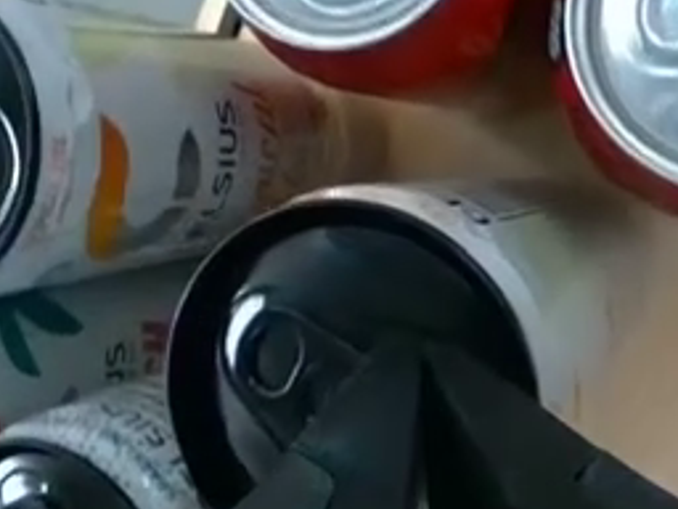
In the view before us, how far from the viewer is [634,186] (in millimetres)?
133

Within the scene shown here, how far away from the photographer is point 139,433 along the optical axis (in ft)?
0.466

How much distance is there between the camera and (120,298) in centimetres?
20.1

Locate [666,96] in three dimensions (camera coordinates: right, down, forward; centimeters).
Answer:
(4.7, -2.3, 12.3)

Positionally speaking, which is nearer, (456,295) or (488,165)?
(456,295)

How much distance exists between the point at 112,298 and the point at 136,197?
5.0 centimetres

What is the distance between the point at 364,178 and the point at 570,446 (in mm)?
196

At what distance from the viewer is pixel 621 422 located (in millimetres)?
252

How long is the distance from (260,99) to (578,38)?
0.086 metres

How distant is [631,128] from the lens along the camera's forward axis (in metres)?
0.126

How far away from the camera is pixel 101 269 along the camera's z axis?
0.545ft

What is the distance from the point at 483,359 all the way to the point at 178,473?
5.5 cm

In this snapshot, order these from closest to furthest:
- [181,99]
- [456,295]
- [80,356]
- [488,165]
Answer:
[456,295], [181,99], [80,356], [488,165]

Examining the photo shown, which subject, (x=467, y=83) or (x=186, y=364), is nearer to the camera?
(x=186, y=364)

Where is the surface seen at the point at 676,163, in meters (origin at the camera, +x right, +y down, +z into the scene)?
(0.049, -0.013, 0.124)

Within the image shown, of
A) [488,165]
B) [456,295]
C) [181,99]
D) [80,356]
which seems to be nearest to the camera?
[456,295]

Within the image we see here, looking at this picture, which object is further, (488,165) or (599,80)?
(488,165)

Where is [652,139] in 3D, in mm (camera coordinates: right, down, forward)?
(46, -17, 125)

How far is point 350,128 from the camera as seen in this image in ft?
0.825

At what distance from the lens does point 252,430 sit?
0.125m

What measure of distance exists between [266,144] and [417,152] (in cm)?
8.4

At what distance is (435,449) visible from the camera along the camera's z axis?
9.1cm
